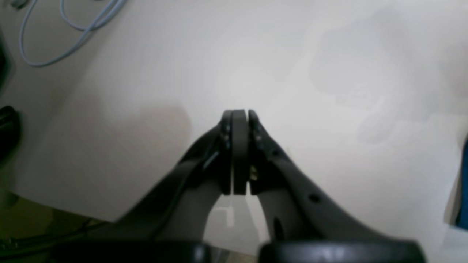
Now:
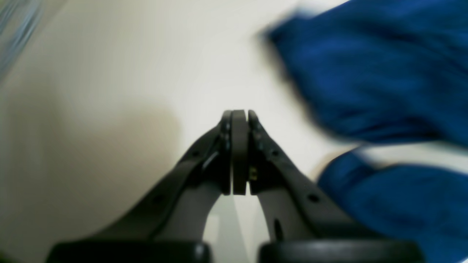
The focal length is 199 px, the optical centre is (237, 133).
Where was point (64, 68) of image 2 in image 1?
[184, 16]
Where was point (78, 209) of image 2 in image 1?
hidden
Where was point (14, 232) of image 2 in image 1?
[151, 169]
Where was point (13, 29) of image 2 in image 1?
out of view
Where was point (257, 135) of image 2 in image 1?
on the gripper
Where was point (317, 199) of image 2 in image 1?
on the gripper
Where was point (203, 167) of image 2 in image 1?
on the gripper
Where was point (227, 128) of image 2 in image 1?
on the gripper
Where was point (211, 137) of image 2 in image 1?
on the gripper
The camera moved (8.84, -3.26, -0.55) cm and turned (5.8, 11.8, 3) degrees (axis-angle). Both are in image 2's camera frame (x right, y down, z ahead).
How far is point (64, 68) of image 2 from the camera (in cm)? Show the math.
In image 1: (184, 16)
Lens distortion: small
With the camera's turn undone = (184, 16) rotated by (-5.8, -11.8, -3) degrees = (135, 38)
Parallax in x = 135 - 64 = 71 px
Pixels from centre = 135 - 237 = -102 px
Depth = (focal length * move right - pixels from centre * move ahead) / parallax = (199 * 8.84 - (-102) * (-0.55)) / 71 = (1759.16 - 56.1) / 71 = 1703.06 / 71 = 24.0 cm
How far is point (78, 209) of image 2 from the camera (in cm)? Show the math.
In image 1: hidden, so can't triangulate
Depth by eye: about 18.2 cm
